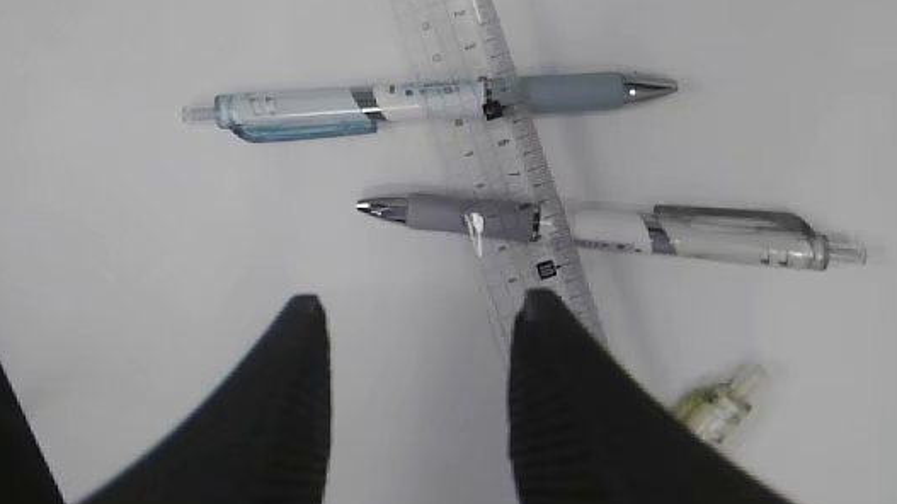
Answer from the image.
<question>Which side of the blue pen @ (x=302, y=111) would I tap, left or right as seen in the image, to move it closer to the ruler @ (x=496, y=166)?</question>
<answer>Left.</answer>
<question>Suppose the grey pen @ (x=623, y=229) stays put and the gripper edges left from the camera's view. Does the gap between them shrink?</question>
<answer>No.</answer>
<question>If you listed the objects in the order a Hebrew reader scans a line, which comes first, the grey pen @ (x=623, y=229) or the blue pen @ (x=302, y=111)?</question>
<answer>The grey pen.</answer>
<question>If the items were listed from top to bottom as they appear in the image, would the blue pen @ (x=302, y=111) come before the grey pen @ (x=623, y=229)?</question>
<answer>Yes.</answer>
